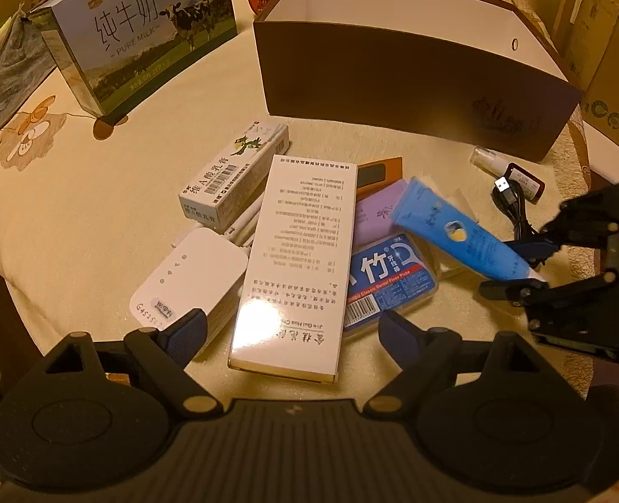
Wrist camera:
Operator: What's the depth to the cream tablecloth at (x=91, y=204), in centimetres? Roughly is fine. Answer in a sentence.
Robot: The camera is separated from the cream tablecloth at (x=91, y=204) by 29 centimetres.
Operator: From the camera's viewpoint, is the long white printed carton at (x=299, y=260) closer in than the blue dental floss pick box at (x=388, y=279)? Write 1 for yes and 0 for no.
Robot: 1
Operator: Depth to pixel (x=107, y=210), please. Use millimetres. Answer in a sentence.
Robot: The camera sees pixel (x=107, y=210) at a depth of 287 millimetres.
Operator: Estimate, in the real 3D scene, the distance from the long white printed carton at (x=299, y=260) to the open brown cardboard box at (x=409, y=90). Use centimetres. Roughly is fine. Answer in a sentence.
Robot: The distance separating the long white printed carton at (x=299, y=260) and the open brown cardboard box at (x=409, y=90) is roughly 21 centimetres.
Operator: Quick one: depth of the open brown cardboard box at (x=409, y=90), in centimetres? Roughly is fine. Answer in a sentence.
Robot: Relative to the camera, the open brown cardboard box at (x=409, y=90) sits at a depth of 27 centimetres.
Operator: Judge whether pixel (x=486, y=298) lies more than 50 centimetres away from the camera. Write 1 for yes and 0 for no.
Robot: 0
